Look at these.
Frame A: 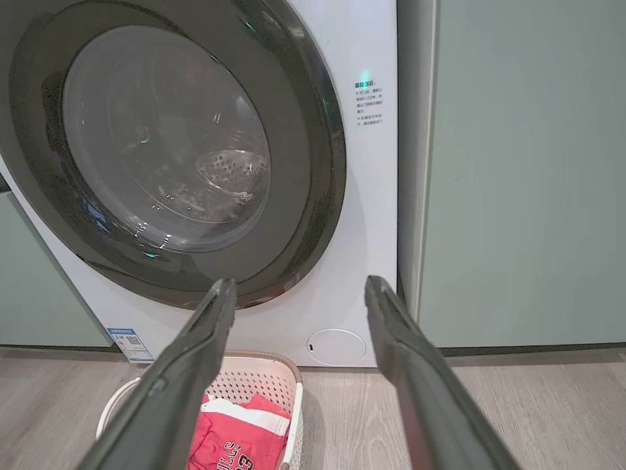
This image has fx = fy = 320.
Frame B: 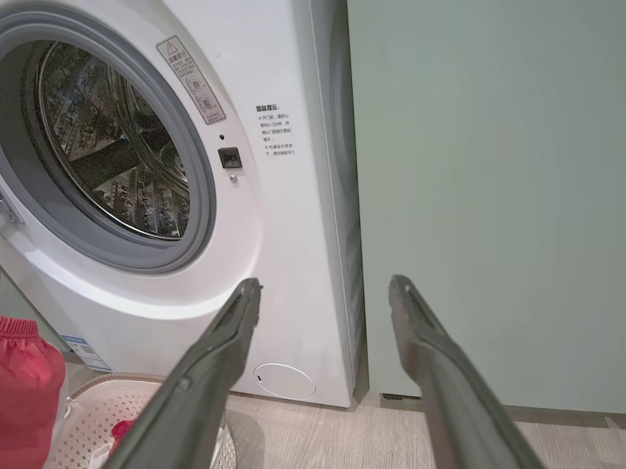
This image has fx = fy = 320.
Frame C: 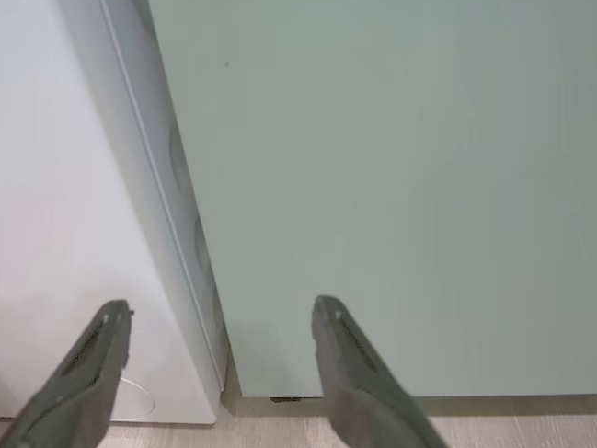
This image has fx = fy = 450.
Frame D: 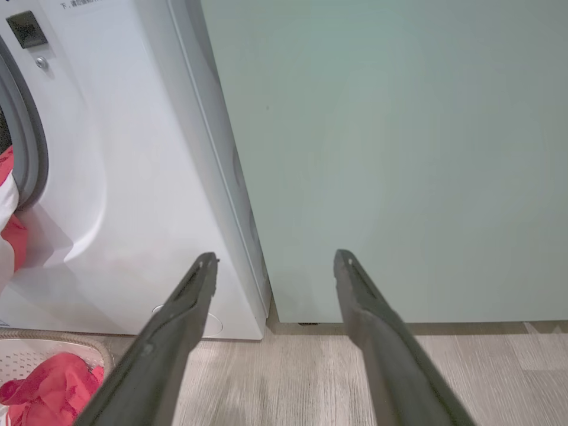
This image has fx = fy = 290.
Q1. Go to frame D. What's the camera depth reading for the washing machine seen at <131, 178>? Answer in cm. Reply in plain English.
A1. About 26 centimetres.

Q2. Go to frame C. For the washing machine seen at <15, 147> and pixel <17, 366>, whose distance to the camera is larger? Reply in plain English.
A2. Pixel <17, 366> is deeper.

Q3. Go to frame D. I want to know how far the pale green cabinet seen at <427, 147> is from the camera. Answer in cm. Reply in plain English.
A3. Close to 23 centimetres.

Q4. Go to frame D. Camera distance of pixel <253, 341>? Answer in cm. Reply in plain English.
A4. 51 centimetres or so.

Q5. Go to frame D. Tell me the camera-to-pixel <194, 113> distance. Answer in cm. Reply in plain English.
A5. Pixel <194, 113> sits about 23 centimetres away.

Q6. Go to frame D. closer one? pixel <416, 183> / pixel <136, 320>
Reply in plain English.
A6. Pixel <416, 183>, by the look of it.

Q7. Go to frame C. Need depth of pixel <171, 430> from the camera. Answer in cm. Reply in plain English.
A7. Estimated at 50 centimetres.

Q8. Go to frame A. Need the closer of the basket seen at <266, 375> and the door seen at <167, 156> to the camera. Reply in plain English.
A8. The door sits closer.

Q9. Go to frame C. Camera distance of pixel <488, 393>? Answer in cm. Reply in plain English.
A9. 44 centimetres from the camera.

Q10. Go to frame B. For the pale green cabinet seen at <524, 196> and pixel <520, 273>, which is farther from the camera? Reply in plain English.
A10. I think pixel <520, 273>.

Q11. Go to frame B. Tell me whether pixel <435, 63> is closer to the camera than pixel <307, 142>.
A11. yes

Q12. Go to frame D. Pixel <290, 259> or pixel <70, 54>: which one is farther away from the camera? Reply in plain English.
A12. Pixel <290, 259> is more distant.

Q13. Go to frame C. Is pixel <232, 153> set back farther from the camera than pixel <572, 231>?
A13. no

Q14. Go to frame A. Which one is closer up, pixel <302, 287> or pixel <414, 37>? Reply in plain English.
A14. Pixel <414, 37>, by the look of it.

